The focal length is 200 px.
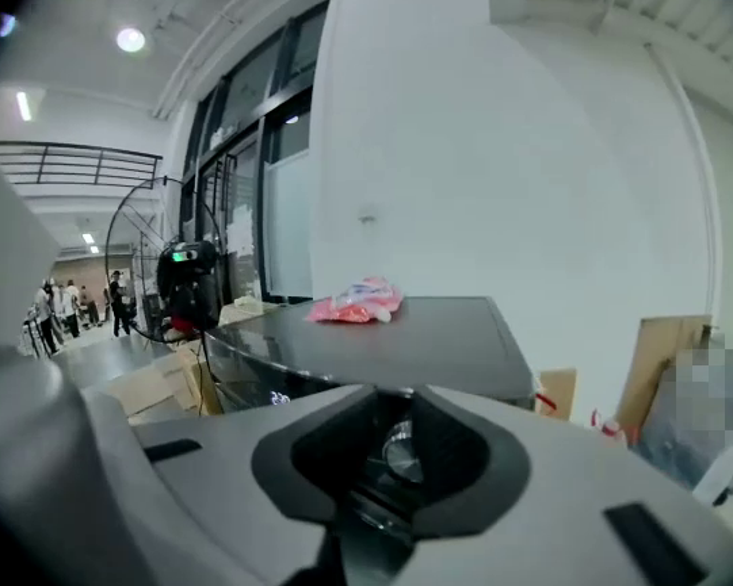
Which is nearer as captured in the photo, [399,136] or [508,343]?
[508,343]

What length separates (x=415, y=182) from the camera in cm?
84.0

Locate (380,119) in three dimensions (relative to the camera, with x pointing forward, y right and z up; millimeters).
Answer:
(863, 46, 897)

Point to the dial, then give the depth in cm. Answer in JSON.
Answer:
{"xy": [399, 451], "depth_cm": 15.6}

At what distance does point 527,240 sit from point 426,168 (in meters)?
0.54

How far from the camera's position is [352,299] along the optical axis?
0.47 meters

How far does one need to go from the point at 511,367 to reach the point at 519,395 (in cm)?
4.6

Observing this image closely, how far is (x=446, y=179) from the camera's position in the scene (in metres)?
0.77

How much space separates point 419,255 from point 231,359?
787mm

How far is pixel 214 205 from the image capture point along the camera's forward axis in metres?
2.17

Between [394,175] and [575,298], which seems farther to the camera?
[394,175]

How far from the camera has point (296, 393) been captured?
0.23m

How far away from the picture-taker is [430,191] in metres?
0.82

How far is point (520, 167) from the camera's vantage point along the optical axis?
0.61 meters

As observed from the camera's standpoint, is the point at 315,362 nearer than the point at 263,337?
Yes

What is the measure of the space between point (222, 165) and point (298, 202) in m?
1.54

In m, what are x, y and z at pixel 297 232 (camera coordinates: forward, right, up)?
(1.635, -0.579, 0.499)

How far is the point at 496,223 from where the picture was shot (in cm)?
70.7
